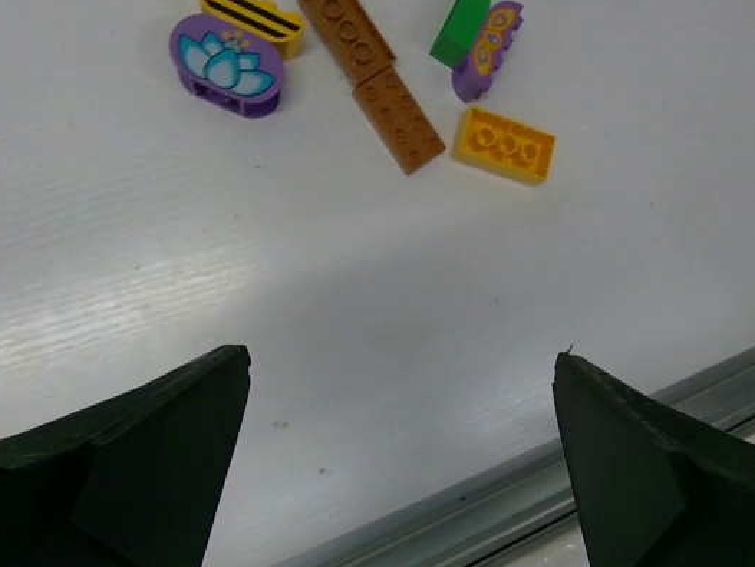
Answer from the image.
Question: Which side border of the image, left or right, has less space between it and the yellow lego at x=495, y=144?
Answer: right

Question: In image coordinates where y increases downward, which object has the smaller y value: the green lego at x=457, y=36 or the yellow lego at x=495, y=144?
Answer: the green lego

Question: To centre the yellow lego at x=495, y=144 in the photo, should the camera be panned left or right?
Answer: right

